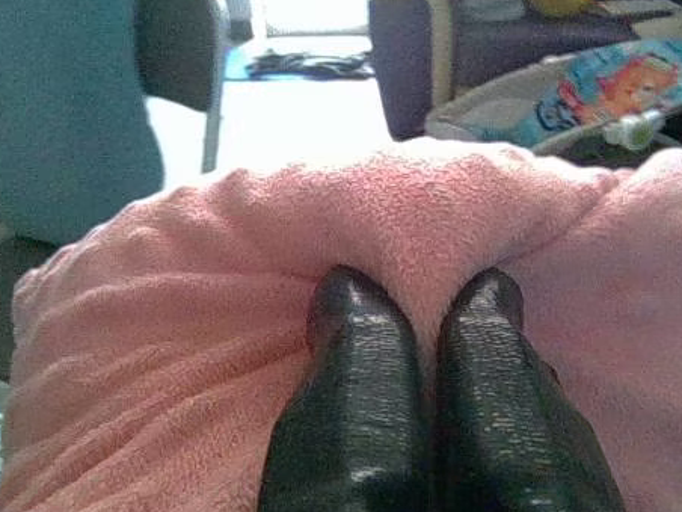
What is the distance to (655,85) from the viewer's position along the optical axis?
1295 millimetres

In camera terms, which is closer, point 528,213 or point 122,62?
point 528,213

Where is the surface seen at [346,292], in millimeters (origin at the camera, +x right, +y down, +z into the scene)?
(1, 5, 86)

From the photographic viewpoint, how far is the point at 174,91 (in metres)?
0.710

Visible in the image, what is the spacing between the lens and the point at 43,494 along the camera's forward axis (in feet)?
0.345

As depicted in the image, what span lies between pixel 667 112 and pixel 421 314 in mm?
1288

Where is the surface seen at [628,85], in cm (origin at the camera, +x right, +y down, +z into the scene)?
(64.8, -38.4, 134.9)

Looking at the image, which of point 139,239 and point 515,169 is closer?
point 515,169

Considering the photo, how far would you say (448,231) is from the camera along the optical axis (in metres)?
0.089

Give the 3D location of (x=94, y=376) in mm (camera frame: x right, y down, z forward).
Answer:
(-49, 24, 123)

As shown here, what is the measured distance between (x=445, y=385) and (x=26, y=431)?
95mm

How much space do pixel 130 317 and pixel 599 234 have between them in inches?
3.73

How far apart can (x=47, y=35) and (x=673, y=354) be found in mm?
743

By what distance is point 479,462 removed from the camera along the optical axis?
0.059 meters

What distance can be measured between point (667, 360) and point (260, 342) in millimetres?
73

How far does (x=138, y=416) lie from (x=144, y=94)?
670 mm

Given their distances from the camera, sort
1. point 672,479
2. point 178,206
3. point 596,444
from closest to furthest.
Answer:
1. point 596,444
2. point 672,479
3. point 178,206

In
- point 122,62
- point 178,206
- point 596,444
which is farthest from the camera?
point 122,62

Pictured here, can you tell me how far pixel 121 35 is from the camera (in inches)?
27.36

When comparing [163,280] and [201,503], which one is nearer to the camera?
[201,503]

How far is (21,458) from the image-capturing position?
0.118m

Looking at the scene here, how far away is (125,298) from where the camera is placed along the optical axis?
5.16 inches

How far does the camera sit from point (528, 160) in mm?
116
